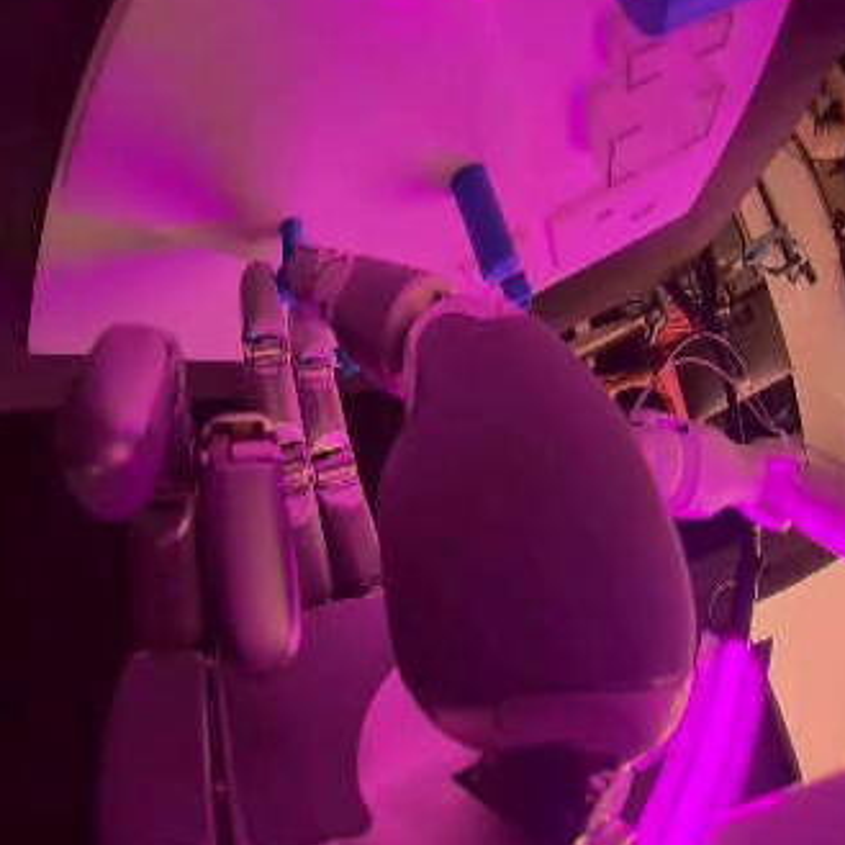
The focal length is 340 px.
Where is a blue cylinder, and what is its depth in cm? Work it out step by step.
Position in the image: (496, 258)
Opposite edges: (465, 166), (504, 277)
Size in the image = √((504 - 465)² + (277 - 166)²) = 118 px
Physical size ≈ 4.3 cm
Depth = focal length · physical size / size in the image = 340 · 4.3 / 118 = 12.4 cm
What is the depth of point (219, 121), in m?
0.080
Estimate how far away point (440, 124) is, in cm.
11.3
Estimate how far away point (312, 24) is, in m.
0.067
